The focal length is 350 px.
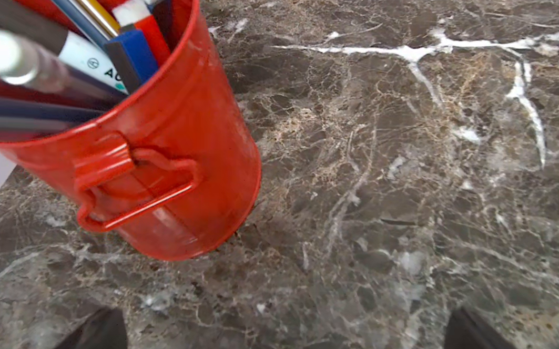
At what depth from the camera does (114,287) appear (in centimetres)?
19.7

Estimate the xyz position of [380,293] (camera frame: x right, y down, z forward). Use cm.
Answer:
(4.9, 5.2, 17.7)

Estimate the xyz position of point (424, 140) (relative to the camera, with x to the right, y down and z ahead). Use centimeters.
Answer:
(8.6, -2.0, 20.8)

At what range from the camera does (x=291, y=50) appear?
0.839 ft

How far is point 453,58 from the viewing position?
0.230 metres

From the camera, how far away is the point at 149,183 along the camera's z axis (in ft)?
0.454

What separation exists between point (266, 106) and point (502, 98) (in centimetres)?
14.8

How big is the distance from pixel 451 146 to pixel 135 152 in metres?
0.170

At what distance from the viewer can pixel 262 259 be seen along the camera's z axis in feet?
0.631

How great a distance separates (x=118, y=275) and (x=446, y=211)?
177 millimetres

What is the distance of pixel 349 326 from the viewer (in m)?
0.173

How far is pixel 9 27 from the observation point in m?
0.128

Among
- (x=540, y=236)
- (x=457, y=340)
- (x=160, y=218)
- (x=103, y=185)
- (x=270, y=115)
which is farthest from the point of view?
(x=270, y=115)

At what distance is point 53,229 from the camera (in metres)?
0.217

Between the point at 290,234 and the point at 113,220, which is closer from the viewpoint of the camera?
the point at 113,220

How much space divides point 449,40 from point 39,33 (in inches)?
9.45

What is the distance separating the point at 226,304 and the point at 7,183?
0.174m

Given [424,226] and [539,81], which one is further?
[539,81]

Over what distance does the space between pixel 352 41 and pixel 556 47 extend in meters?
0.133

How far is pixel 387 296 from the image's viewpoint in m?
0.176

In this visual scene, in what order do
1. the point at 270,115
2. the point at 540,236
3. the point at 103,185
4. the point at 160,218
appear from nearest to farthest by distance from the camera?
1. the point at 103,185
2. the point at 160,218
3. the point at 540,236
4. the point at 270,115

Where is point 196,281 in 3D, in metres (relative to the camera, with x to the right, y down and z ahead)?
(-0.043, 0.050, 0.192)
